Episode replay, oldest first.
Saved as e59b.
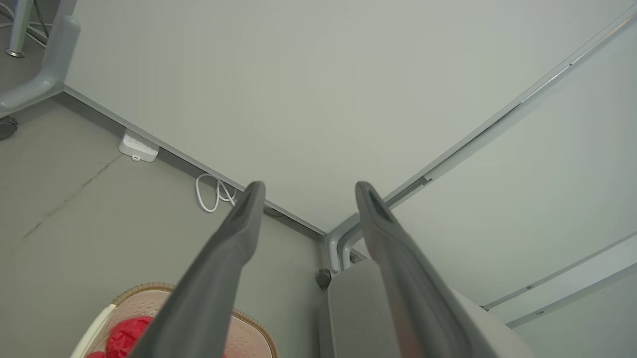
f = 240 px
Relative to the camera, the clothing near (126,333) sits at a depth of 373 millimetres.
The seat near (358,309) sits 585 millimetres from the camera.
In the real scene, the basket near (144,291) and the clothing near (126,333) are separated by 90 millimetres, point to point.
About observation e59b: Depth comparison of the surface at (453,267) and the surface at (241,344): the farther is the surface at (453,267).
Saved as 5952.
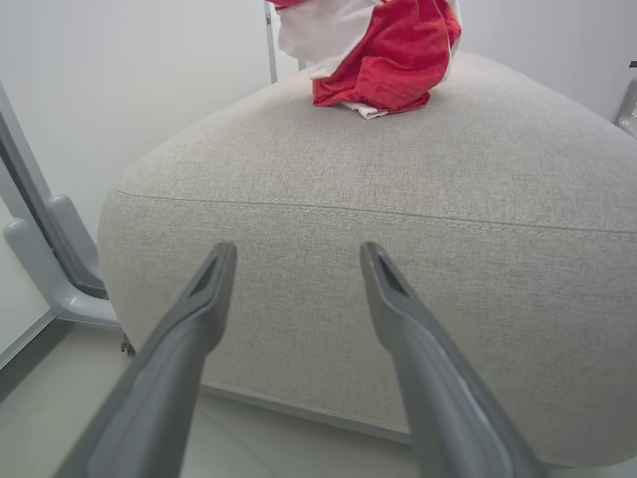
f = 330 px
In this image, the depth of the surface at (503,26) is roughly 1021 millimetres.
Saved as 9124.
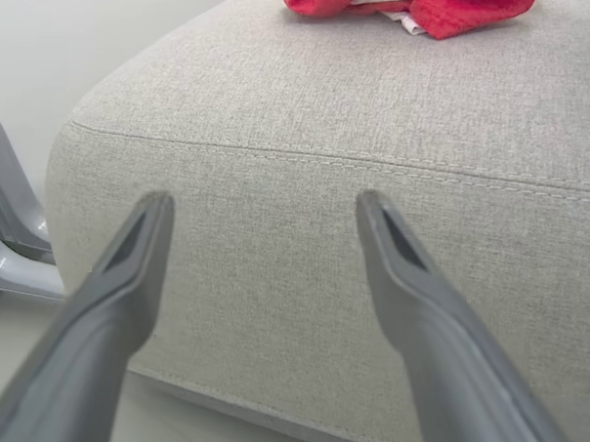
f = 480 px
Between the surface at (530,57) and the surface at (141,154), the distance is 255 millimetres.
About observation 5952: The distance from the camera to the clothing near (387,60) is 307 millimetres.
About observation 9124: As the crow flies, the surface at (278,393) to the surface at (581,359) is 200 millimetres.
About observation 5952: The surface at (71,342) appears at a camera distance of 558 millimetres.
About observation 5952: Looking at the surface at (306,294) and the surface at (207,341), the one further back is the surface at (306,294).
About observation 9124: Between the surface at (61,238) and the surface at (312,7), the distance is 266 millimetres.
